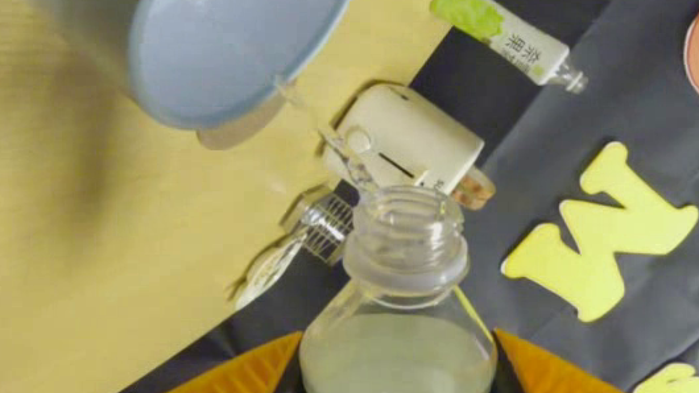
Query: Camera-to-point at (489, 152) range?
1: 97.6 centimeters 2: 68.5 centimeters
Result: 2
Query: What's the 3D distance the point at (648, 79) to the point at (489, 152)?
1: 15.8 centimeters 2: 63.6 centimeters 3: 31.7 centimeters
Result: 3
Query: From the point at (623, 376), how far is the point at (624, 226)?
1: 32.4 centimeters 2: 46.3 centimeters
Result: 2
Query: Let me know the depth of the point at (431, 240).
1: 15.5 centimeters 2: 22.8 centimeters 3: 33.5 centimeters 4: 10.6 centimeters
Result: 4
Query: The point at (600, 11) — depth?
1: 102.9 centimeters 2: 14.5 centimeters 3: 53.5 centimeters 4: 27.8 centimeters
Result: 3
